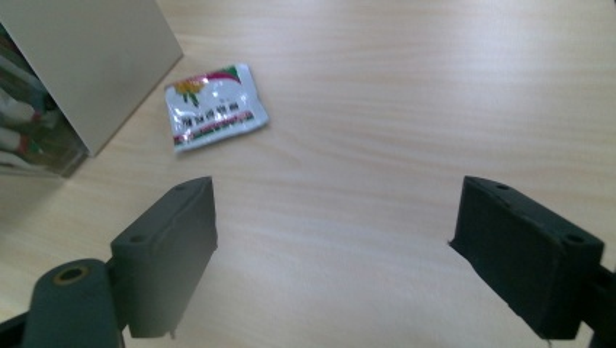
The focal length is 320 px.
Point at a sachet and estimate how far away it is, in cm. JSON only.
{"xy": [217, 106], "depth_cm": 23.3}
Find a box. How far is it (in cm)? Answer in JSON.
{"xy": [102, 65], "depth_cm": 22.6}
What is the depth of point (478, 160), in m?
0.187
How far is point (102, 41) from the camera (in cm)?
22.2
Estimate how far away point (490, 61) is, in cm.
22.7
